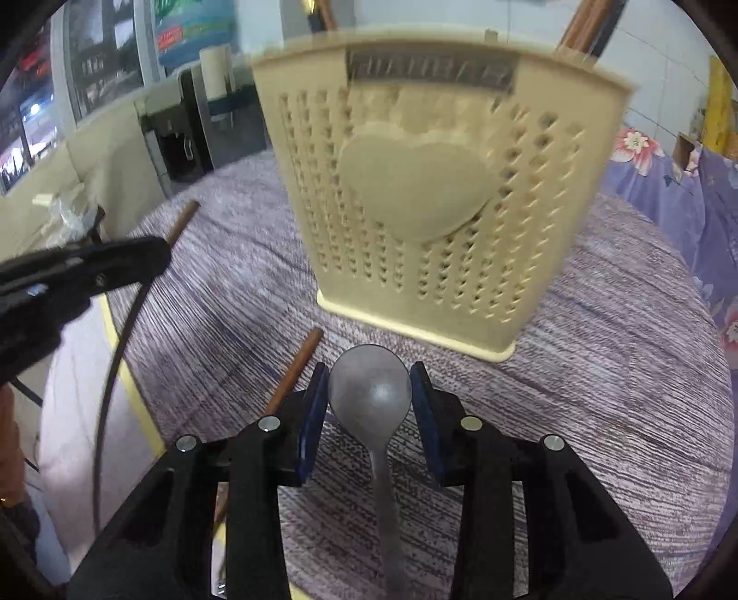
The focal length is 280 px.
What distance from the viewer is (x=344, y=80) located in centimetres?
7.4

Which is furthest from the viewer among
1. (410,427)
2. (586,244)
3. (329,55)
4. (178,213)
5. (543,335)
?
(178,213)

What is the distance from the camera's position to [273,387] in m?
0.15

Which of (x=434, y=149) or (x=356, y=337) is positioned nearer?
(x=434, y=149)

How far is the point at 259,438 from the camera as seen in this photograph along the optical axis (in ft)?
0.23

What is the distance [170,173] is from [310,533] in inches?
47.84

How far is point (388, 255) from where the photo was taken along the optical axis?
132 millimetres

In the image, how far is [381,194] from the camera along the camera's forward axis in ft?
0.34

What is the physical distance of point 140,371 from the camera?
0.518 ft

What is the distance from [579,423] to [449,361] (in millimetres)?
91

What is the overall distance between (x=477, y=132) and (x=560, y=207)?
0.04 meters

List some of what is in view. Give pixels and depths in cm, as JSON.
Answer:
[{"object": "loose chopstick", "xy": [295, 369], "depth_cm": 15.5}, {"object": "holder", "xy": [438, 207], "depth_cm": 9.9}]

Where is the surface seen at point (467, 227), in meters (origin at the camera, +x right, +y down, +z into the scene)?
(0.037, -0.027, 0.102)

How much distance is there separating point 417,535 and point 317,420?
78 mm

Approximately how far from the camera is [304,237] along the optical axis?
0.488 ft

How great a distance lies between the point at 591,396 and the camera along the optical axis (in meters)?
0.13

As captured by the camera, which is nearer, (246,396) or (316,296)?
(246,396)

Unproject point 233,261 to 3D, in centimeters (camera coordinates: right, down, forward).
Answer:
(-12.1, -3.3, 23.0)
